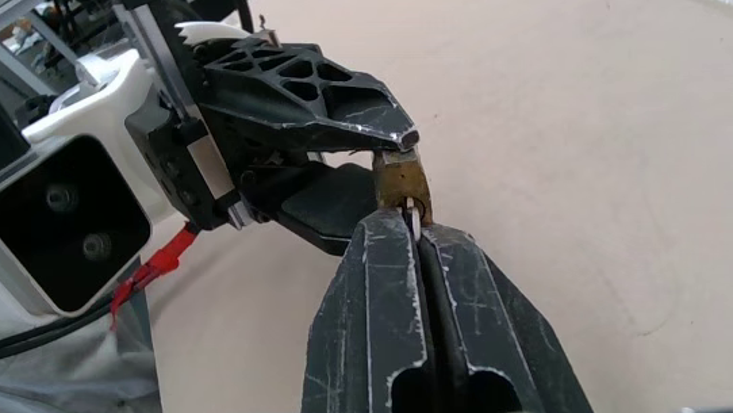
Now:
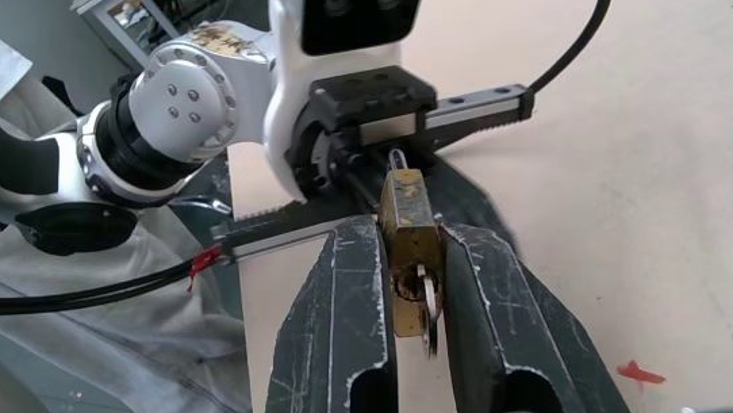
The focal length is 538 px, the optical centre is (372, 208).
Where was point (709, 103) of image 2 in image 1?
[593, 98]
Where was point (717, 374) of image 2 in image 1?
[619, 359]
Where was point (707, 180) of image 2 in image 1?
[597, 171]
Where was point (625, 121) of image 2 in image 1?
[519, 119]
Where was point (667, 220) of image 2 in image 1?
[564, 212]
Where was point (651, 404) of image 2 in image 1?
hidden
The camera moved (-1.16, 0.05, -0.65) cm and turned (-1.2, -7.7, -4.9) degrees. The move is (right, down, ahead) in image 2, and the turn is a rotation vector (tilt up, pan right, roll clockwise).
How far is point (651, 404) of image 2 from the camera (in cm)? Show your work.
Match in image 1: hidden, so can't triangulate
Estimated depth ≈ 18.7 cm
